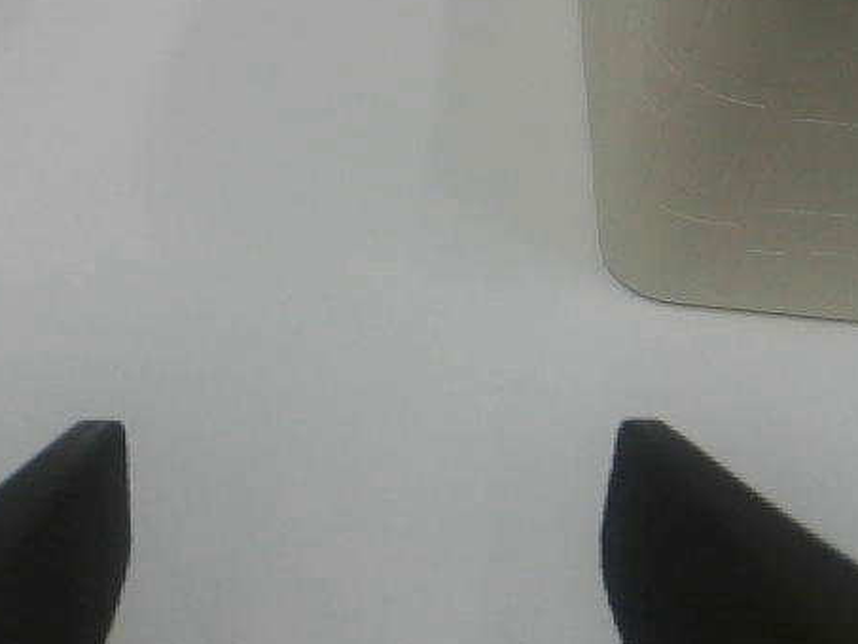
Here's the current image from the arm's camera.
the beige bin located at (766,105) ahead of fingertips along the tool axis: 9.7 in.
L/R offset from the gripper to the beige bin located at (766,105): Right: 6.1 in.
